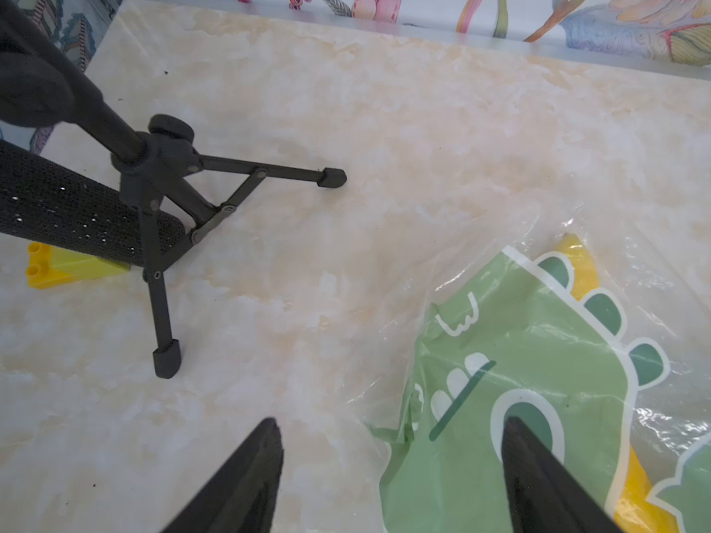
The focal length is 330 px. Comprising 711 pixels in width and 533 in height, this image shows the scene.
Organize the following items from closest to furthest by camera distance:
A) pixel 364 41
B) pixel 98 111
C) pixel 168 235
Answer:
pixel 98 111 < pixel 168 235 < pixel 364 41

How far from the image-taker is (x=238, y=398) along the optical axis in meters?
0.232

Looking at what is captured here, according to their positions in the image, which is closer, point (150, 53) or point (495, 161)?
point (495, 161)

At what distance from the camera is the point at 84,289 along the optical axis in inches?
10.26

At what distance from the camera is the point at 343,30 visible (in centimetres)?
30.8

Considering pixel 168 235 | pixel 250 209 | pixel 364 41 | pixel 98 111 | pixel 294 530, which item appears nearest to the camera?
pixel 98 111

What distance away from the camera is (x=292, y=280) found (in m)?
0.249

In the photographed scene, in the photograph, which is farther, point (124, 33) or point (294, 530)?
point (124, 33)

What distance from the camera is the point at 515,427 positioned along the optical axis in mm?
86

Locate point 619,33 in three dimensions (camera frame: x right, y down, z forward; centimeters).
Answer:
(25.2, -20.9, 28.3)

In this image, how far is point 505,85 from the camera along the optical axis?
27.9 cm

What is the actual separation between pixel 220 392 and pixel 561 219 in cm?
27.1

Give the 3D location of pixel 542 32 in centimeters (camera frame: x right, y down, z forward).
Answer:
(18.6, -21.7, 30.2)

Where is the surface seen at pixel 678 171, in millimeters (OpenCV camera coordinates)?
(268, -73, 244)

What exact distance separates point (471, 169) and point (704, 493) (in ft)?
0.760

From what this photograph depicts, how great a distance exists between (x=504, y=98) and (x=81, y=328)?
0.364 meters

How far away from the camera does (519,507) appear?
0.083m

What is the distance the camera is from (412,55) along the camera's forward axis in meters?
0.295

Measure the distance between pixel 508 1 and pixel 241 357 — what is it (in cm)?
36.1

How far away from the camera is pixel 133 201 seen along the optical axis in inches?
7.16

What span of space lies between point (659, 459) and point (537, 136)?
23.1cm

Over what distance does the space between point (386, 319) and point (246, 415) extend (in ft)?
0.346

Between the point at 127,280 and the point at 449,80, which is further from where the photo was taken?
the point at 449,80
